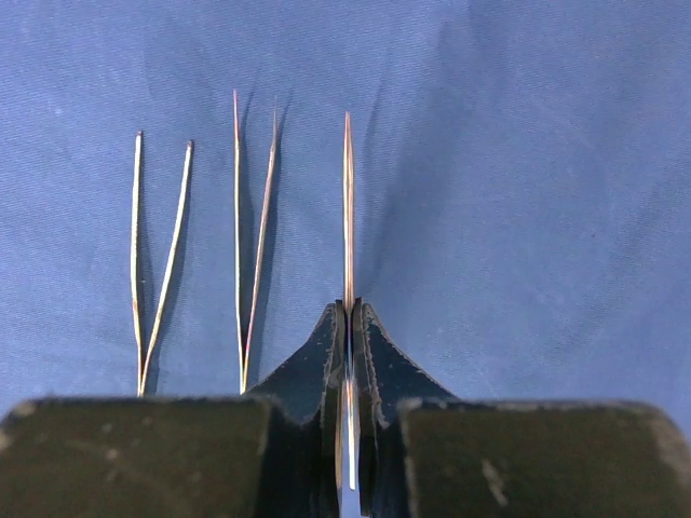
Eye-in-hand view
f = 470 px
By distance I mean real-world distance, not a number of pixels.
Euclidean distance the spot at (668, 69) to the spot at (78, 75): 18.5 centimeters.
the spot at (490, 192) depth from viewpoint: 15.9 centimeters.
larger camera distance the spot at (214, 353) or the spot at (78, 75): The spot at (214, 353).
